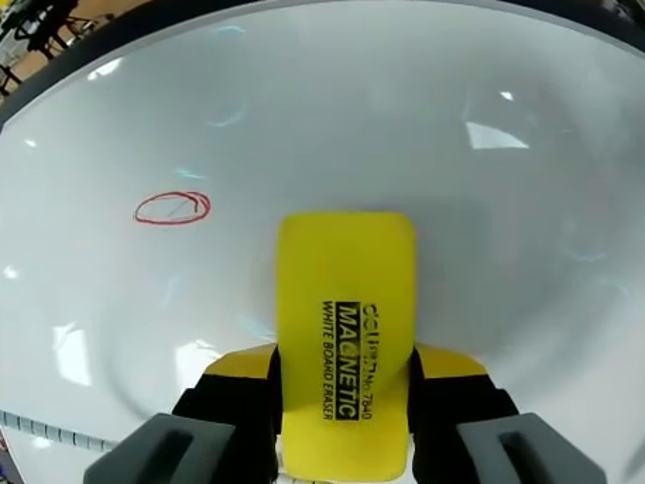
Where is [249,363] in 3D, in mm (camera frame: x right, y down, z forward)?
(-23, 38, 86)

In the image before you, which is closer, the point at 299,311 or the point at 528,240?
the point at 299,311

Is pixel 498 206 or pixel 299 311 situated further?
pixel 498 206

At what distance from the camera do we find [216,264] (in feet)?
0.44

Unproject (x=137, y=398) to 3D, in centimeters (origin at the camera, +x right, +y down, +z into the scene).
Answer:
(-10.7, 9.1, 12.9)

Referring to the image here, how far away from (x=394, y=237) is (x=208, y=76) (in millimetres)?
149

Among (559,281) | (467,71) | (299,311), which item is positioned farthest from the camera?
(467,71)

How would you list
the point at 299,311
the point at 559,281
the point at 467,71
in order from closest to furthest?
1. the point at 299,311
2. the point at 559,281
3. the point at 467,71

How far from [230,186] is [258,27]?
0.11 metres

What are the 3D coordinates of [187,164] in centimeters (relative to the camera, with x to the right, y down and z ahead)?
(-7.4, -4.0, 14.5)

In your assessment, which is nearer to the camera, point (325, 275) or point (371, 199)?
point (325, 275)

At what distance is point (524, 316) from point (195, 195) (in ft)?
0.57

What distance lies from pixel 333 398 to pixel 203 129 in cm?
14.5

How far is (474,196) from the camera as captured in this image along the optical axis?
126mm

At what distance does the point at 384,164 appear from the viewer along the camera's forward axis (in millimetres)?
133

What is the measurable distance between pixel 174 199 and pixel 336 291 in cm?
10.3

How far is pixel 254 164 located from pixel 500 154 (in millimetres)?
125

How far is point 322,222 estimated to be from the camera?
3.84 inches

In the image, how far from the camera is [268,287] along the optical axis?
131 mm

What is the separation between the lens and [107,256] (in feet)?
0.47

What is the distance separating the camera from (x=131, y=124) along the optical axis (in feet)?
0.51

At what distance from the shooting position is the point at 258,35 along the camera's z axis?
154 millimetres

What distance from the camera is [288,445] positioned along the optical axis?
0.09 meters
